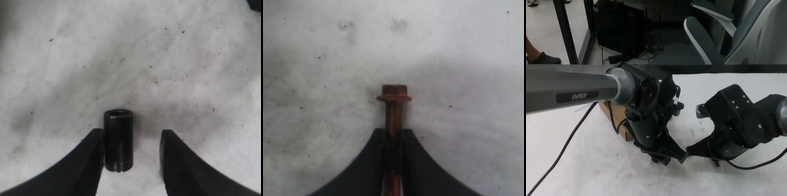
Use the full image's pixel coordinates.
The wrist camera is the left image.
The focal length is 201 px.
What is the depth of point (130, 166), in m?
0.119
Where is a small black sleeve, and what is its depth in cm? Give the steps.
Pixel: (118, 140)
Edge pixels: (118, 109), (118, 172)
Apparent span = 172 - 109 = 63 px
Real span ~ 3.6 cm
Depth = focal length * real span / apparent span = 201 * 3.6 / 63 = 11.5 cm
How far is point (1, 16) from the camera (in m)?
0.109
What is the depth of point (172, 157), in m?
0.094
